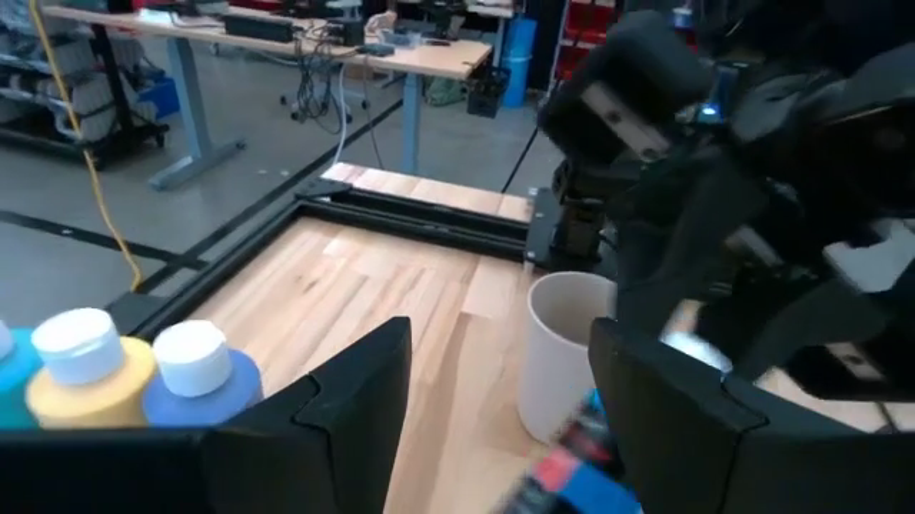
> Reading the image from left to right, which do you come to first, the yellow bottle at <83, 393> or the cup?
The yellow bottle
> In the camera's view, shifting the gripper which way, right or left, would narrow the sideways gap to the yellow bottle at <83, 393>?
Left
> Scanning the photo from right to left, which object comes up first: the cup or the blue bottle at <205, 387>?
The cup
